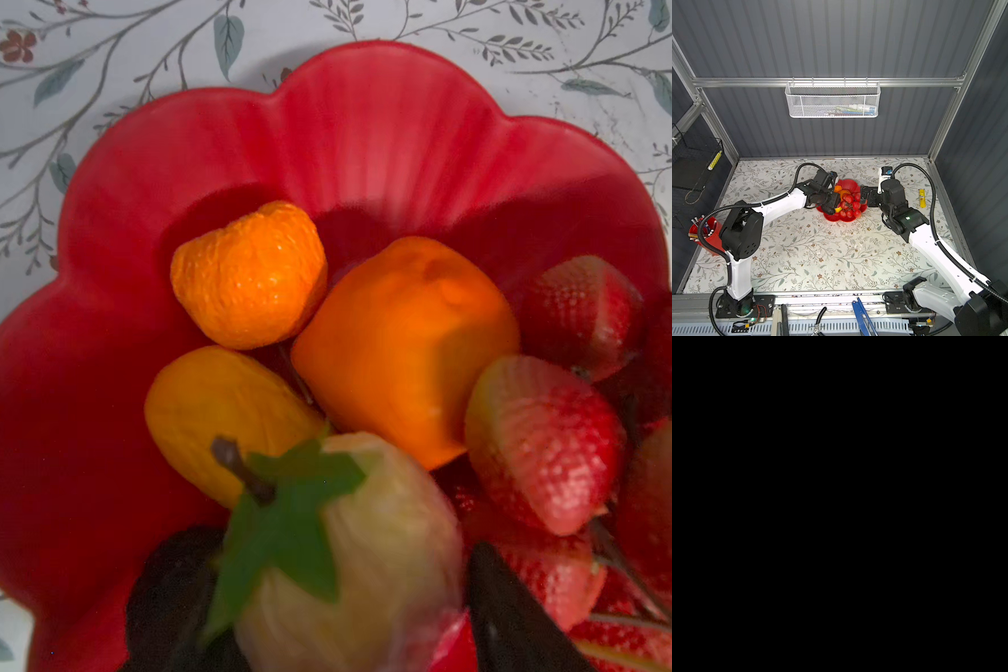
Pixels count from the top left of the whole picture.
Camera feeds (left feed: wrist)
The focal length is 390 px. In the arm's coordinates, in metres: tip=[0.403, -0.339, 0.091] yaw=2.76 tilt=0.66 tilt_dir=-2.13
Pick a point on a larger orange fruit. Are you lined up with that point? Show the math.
Larger orange fruit: pixel (401, 344)
Going straight down, the gripper lands at: (349, 566)
Gap right in the image ≈ 0.016 m
Gap up in the image ≈ 0.052 m
Image right, in the arm's axes = (cos(yaw), sin(yaw)) = (cos(2.76), sin(2.76)) = (-0.928, 0.372)
Image up, in the arm's axes = (-sin(yaw), cos(yaw)) = (-0.372, -0.928)
Move = gap right × image right + gap up × image up = 0.016 × (-0.928, 0.372) + 0.052 × (-0.372, -0.928) = (-0.034, -0.042) m
Target = tip + move = (0.403, -0.339) + (-0.034, -0.042) = (0.369, -0.381) m
Length of the move = √((-0.034)² + (-0.042)²) = 0.054 m
Lined up (within 0.02 m)? 0.054 ≥ 0.02, so no
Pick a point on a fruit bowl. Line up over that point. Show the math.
Fruit bowl: pixel (367, 129)
Going straight down, the gripper lands at: (349, 566)
Gap right in the image ≈ 0.012 m
Gap up in the image ≈ 0.139 m
Image right, in the arm's axes = (cos(yaw), sin(yaw)) = (cos(2.76), sin(2.76)) = (-0.928, 0.372)
Image up, in the arm's axes = (-sin(yaw), cos(yaw)) = (-0.372, -0.928)
Move = gap right × image right + gap up × image up = 0.012 × (-0.928, 0.372) + 0.139 × (-0.372, -0.928) = (-0.063, -0.125) m
Target = tip + move = (0.403, -0.339) + (-0.063, -0.125) = (0.340, -0.464) m
Length of the move = √((-0.063)² + (-0.125)²) = 0.140 m
Lined up already (within 0.02 m)? 0.140 ≥ 0.02, so no
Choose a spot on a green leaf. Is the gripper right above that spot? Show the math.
Green leaf: pixel (297, 536)
Going straight down, the gripper lands at: (349, 566)
Gap right in the image ≈ -0.013 m
Gap up in the image ≈ 0.013 m
Image right, in the arm's axes = (cos(yaw), sin(yaw)) = (cos(2.76), sin(2.76)) = (-0.928, 0.372)
Image up, in the arm's axes = (-sin(yaw), cos(yaw)) = (-0.372, -0.928)
Move = gap right × image right + gap up × image up = -0.013 × (-0.928, 0.372) + 0.013 × (-0.372, -0.928) = (0.007, -0.017) m
Target = tip + move = (0.403, -0.339) + (0.007, -0.017) = (0.410, -0.356) m
Length of the move = √(0.007² + (-0.017)²) = 0.018 m
Lined up (within 0.02 m)? 0.018 < 0.02, so yes
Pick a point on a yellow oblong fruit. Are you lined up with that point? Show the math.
Yellow oblong fruit: pixel (218, 410)
Going straight down, the gripper lands at: (349, 566)
Gap right in the image ≈ -0.037 m
Gap up in the image ≈ 0.036 m
Image right, in the arm's axes = (cos(yaw), sin(yaw)) = (cos(2.76), sin(2.76)) = (-0.928, 0.372)
Image up, in the arm's axes = (-sin(yaw), cos(yaw)) = (-0.372, -0.928)
Move = gap right × image right + gap up × image up = -0.037 × (-0.928, 0.372) + 0.036 × (-0.372, -0.928) = (0.021, -0.047) m
Target = tip + move = (0.403, -0.339) + (0.021, -0.047) = (0.424, -0.386) m
Length of the move = √(0.021² + (-0.047)²) = 0.051 m
Lined up (within 0.02 m)? 0.051 ≥ 0.02, so no
